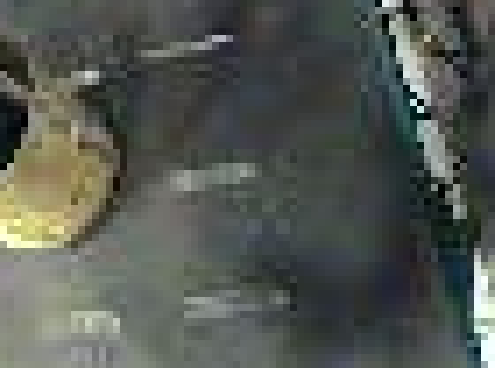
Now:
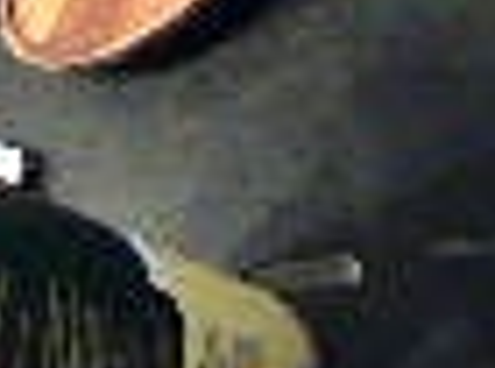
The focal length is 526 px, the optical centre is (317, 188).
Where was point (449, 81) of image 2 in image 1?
out of view
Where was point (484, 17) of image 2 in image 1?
out of view
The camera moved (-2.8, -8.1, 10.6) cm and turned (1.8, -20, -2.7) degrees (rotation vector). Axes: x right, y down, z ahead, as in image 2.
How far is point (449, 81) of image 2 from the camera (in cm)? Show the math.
In image 1: out of view, so can't triangulate
Depth ≈ 20.9 cm
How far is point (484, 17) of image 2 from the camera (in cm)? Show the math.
In image 1: out of view, so can't triangulate
Depth ≈ 21.2 cm
